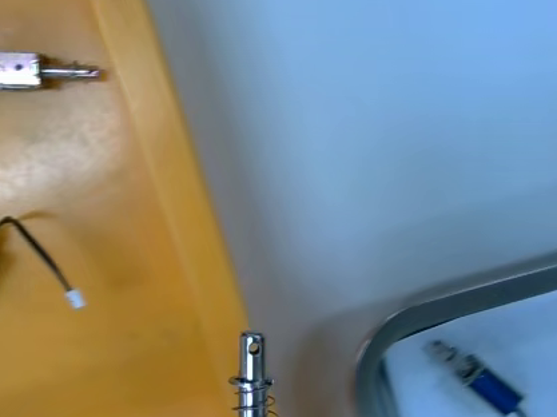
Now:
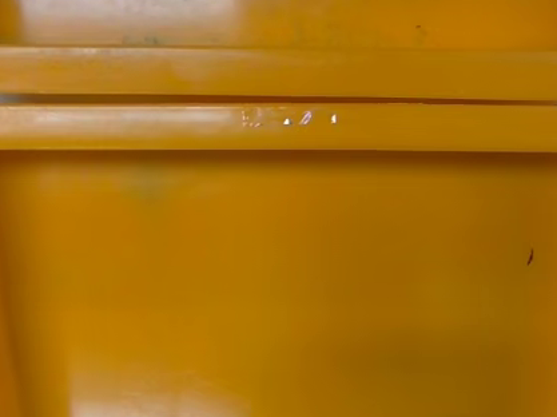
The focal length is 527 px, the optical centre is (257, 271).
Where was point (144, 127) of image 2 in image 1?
out of view
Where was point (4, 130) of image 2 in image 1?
out of view
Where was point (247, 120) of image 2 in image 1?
out of view
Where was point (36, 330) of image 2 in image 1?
out of view
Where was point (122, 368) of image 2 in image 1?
out of view
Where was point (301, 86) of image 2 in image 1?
out of view
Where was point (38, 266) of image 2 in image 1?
out of view
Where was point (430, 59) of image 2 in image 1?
out of view
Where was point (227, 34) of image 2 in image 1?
out of view
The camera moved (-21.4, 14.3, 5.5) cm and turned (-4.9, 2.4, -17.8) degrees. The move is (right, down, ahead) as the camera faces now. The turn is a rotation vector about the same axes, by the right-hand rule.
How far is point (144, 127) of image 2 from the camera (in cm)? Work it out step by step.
In image 1: out of view, so can't triangulate
Depth by eye ≈ 17.6 cm
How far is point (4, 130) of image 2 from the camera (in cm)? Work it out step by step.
In image 1: out of view, so can't triangulate
Depth by eye ≈ 17.7 cm
